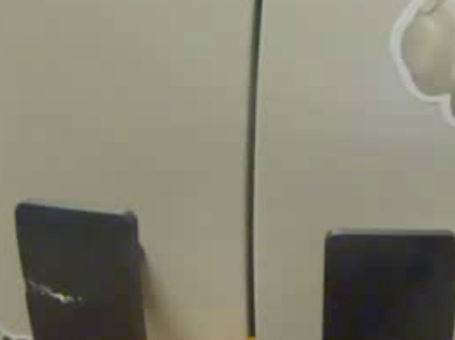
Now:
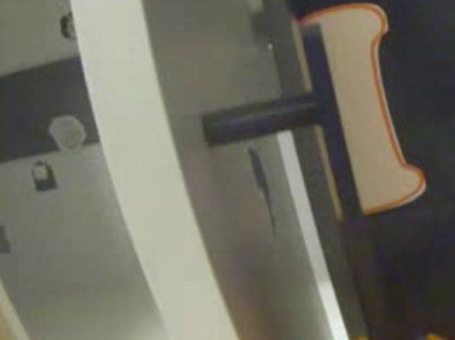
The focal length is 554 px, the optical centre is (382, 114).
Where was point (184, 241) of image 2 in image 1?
moved
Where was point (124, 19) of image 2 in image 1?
moved
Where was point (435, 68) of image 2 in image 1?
out of view
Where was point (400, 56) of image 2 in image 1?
out of view
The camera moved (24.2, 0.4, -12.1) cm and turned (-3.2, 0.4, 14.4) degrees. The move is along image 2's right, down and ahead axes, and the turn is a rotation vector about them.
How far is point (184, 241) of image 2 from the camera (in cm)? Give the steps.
Same point in image 1: it moved, so can't triangulate
Depth ≈ 8.8 cm
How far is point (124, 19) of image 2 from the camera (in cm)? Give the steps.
Same point in image 1: it moved, so can't triangulate
Depth ≈ 8.2 cm
